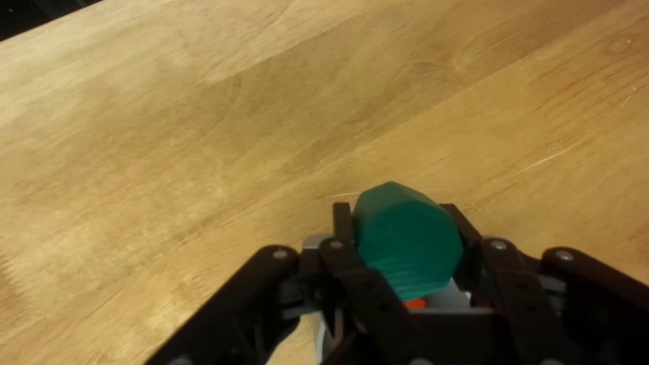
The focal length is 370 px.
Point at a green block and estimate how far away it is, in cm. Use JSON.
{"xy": [408, 241], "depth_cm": 13.5}
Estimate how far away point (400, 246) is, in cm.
13.5
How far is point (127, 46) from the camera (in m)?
0.217
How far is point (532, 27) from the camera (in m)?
0.269
